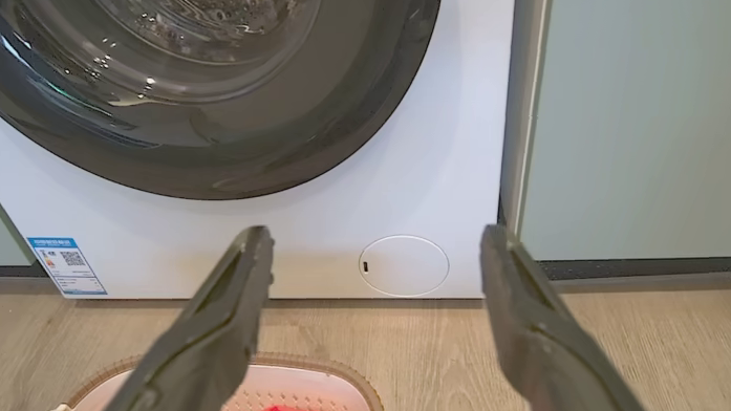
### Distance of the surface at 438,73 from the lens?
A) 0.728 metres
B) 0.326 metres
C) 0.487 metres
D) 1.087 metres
C)

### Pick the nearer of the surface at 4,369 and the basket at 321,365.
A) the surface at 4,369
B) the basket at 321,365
B)

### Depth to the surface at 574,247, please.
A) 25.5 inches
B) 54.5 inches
A)

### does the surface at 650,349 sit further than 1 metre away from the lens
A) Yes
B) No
B)

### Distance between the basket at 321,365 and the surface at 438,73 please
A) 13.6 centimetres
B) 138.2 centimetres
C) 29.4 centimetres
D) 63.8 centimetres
C)

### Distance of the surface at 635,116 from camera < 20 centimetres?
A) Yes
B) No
B)

